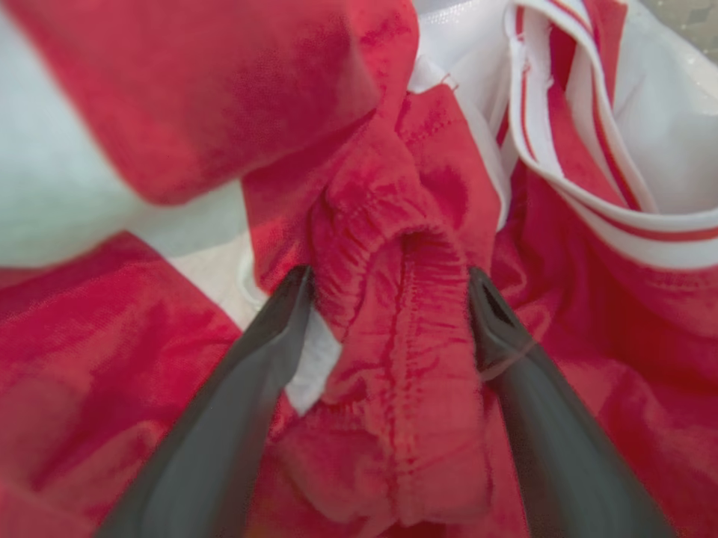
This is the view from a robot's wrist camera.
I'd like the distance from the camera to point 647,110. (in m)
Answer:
0.117 m from the camera.
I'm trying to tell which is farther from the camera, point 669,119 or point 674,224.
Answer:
Probably point 669,119.
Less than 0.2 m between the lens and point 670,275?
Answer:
Yes.
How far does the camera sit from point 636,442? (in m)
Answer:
Estimated at 0.101 m.
